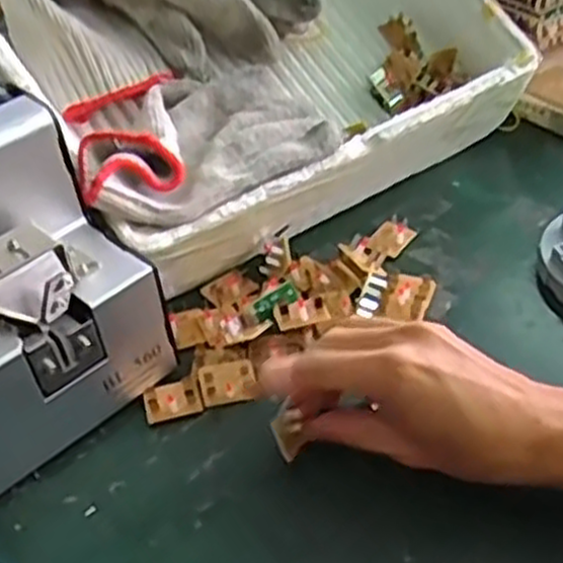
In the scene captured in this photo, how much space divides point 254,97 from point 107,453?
255 mm

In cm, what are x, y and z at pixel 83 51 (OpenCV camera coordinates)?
(-12.1, -14.1, 53.9)

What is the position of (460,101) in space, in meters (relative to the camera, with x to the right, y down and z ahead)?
(0.118, -0.116, 0.536)

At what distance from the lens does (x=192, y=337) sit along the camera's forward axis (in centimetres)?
48.5

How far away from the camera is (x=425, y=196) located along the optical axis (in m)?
0.57

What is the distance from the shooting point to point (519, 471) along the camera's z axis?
0.36 meters

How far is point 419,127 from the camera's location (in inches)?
20.60

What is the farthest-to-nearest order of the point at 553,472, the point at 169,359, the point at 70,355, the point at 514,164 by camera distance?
the point at 514,164
the point at 169,359
the point at 70,355
the point at 553,472

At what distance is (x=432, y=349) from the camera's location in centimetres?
37.1

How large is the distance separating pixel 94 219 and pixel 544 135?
360mm

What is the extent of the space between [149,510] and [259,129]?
0.24m

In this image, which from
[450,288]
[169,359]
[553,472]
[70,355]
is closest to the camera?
[553,472]

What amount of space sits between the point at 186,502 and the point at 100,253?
0.13m

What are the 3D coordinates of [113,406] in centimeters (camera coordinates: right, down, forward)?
(-8.9, 6.8, 43.9)

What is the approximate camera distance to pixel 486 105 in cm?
55.6

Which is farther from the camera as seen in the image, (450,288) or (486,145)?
(486,145)

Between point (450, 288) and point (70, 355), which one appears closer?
point (70, 355)

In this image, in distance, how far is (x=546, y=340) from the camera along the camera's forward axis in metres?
0.49

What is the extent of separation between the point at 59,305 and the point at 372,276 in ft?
0.63

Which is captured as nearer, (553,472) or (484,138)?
(553,472)

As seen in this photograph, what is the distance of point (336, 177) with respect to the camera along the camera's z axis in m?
0.51

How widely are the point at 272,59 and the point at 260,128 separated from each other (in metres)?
0.10

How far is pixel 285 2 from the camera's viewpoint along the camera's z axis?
58.4 centimetres
